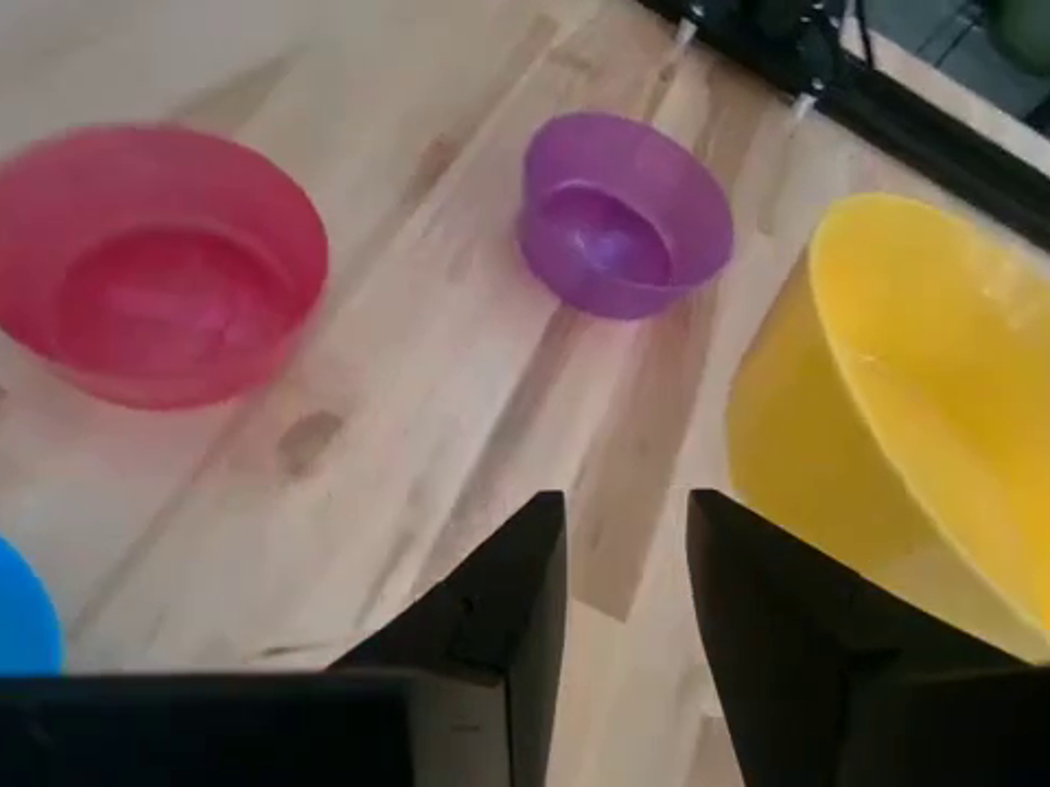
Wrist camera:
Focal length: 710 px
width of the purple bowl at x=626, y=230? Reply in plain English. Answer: A grasp on the purple bowl at x=626, y=230 requires a jaw opening of about 11.5cm.
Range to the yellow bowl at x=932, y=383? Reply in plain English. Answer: The distance between the lens and the yellow bowl at x=932, y=383 is 19.6cm.
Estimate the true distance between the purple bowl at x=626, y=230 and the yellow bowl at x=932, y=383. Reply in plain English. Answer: A string stretched from the purple bowl at x=626, y=230 to the yellow bowl at x=932, y=383 would measure 24.8cm.
